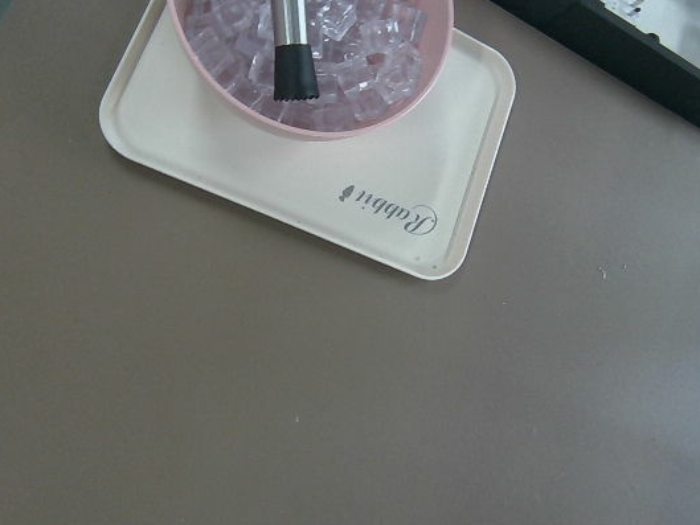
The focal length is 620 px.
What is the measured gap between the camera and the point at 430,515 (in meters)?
0.497

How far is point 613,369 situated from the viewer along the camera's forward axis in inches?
22.12

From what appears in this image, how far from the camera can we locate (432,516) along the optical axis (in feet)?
1.630

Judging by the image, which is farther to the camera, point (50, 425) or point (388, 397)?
point (388, 397)

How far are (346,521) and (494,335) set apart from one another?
194 mm

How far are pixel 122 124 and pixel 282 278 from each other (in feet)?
0.539

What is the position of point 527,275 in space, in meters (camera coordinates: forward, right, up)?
(0.547, 0.158, -0.012)

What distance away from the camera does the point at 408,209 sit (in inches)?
20.27

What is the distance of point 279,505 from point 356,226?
221 millimetres

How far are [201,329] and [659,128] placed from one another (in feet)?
1.584

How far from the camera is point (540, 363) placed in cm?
54.1

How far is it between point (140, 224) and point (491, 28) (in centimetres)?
35.7

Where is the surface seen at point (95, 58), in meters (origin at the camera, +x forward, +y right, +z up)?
(0.458, -0.189, 0.152)

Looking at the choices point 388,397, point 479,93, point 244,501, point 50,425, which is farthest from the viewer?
point 479,93

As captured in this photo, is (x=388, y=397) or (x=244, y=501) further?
(x=388, y=397)

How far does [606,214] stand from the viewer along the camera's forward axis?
0.578m

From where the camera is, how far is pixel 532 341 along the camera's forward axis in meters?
0.541

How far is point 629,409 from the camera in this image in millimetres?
562

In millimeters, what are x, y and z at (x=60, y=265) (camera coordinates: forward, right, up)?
(438, -203, -2)

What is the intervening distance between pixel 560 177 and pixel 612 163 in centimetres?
6.2

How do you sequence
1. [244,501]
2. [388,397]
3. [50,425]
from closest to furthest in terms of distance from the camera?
[50,425] → [244,501] → [388,397]

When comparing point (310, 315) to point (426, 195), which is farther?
point (426, 195)

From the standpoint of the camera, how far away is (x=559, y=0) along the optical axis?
54.3 centimetres
